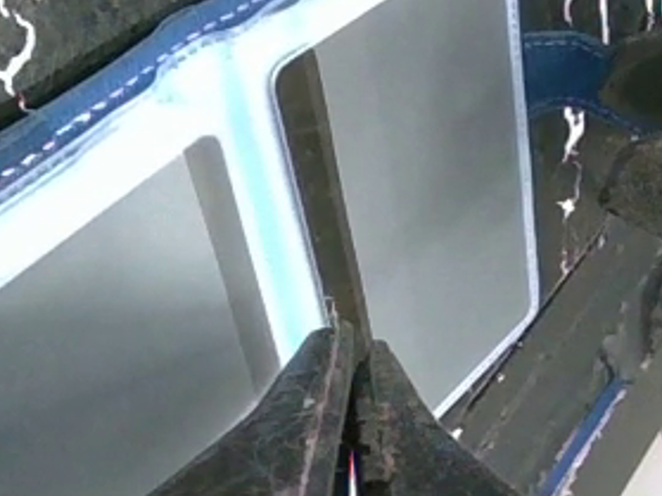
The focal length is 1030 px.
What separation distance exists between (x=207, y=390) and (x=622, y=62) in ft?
0.315

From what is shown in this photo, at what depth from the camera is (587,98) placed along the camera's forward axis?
0.642ft

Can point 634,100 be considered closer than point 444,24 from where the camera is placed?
No

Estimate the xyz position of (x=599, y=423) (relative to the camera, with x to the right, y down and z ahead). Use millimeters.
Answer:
(83, 54, 316)

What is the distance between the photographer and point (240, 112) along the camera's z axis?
13.4 cm

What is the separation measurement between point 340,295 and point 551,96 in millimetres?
67

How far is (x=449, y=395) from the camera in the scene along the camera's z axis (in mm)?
203

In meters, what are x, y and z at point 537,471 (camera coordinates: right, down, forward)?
(0.059, 0.063, 0.290)

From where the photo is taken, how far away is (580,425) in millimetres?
309

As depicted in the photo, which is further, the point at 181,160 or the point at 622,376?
the point at 622,376

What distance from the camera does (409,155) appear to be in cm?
16.5

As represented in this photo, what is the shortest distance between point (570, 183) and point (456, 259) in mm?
73

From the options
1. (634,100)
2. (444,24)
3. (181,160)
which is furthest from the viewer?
(634,100)

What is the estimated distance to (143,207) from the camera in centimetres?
12.5

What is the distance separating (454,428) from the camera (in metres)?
0.243

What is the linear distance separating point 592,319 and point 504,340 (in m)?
0.087

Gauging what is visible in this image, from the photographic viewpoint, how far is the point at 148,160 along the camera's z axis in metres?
0.124

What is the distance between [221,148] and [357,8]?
3.1 cm

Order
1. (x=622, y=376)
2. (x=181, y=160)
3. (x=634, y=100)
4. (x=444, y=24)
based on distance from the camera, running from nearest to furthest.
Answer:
(x=181, y=160)
(x=444, y=24)
(x=634, y=100)
(x=622, y=376)

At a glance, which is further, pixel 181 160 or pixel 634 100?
pixel 634 100

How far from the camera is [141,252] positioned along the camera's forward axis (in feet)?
0.416

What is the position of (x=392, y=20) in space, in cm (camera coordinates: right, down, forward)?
(0.9, -3.4, 15.1)
